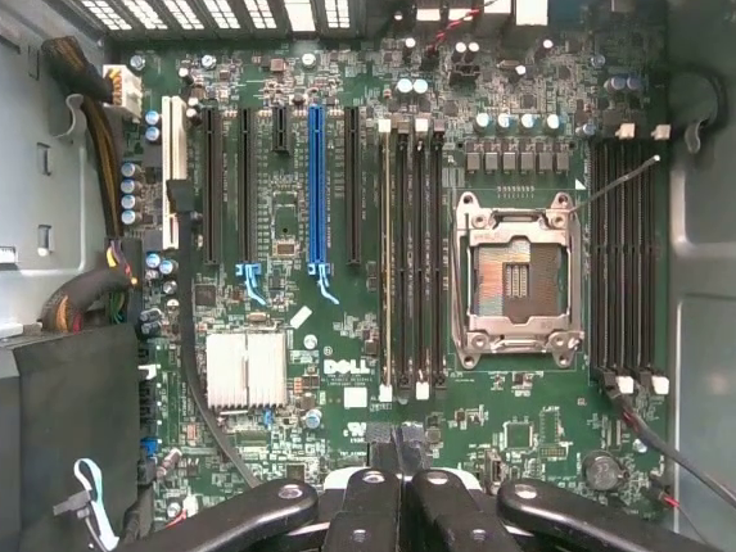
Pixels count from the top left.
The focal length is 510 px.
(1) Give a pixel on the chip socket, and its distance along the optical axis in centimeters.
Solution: (520, 276), 29.5 cm
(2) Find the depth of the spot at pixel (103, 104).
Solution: Approx. 27.1 cm
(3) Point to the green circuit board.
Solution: (306, 339)
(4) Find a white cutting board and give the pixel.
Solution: No white cutting board in this image
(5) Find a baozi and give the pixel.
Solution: Not in the image
